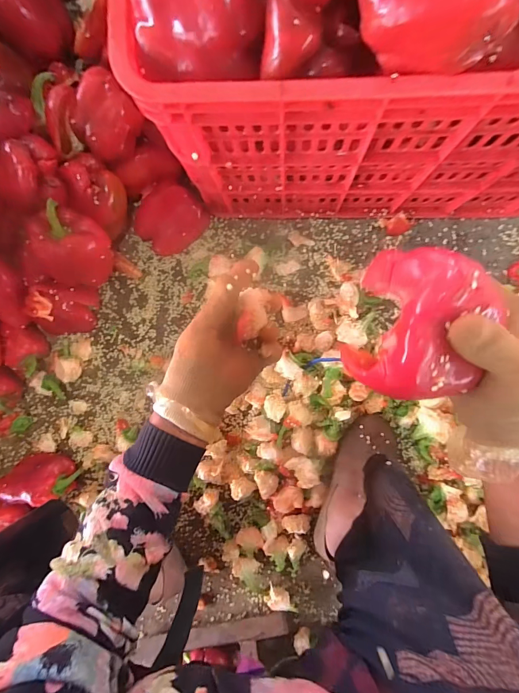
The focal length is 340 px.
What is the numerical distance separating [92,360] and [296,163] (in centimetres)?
45.6

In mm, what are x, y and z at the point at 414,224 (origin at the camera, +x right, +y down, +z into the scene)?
(236, -186, 537)

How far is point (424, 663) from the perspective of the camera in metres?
0.176

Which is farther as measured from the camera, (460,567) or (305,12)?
(305,12)

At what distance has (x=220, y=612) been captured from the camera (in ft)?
1.932

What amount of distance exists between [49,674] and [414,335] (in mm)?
306

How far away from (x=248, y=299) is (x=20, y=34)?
23.64 inches

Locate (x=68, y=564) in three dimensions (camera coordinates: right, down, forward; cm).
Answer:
(-15.6, 17.8, 25.8)

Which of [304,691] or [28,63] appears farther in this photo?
[28,63]

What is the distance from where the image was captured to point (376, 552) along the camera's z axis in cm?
32.1

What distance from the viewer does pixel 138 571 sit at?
27.1 centimetres

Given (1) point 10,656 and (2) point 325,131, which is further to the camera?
(2) point 325,131

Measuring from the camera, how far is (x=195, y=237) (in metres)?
0.565

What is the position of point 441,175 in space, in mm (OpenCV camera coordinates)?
(217, -204, 423)

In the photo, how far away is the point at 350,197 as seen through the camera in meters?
0.506

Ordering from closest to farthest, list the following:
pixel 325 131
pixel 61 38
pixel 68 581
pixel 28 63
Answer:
pixel 68 581
pixel 325 131
pixel 61 38
pixel 28 63

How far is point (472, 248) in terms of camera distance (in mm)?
533

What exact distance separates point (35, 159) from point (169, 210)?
184 millimetres

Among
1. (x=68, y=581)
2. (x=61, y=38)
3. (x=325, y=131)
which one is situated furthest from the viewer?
(x=61, y=38)

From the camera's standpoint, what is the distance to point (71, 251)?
48.2cm

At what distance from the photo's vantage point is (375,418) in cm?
52.8

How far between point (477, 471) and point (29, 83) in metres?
0.708

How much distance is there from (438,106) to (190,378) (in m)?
0.299
